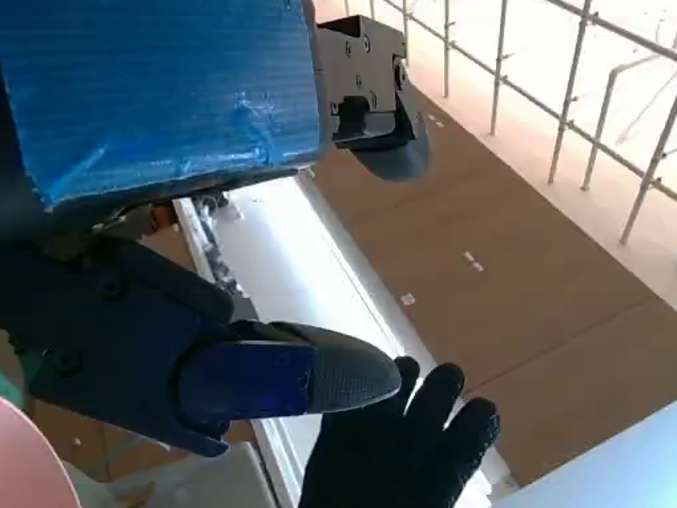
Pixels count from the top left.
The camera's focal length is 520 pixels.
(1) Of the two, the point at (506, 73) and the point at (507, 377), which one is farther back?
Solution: The point at (506, 73).
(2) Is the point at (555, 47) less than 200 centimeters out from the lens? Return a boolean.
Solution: False
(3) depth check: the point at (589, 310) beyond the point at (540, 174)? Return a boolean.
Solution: False
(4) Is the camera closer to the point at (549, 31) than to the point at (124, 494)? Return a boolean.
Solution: False
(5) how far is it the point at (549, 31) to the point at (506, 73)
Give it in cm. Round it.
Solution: 38 centimeters.
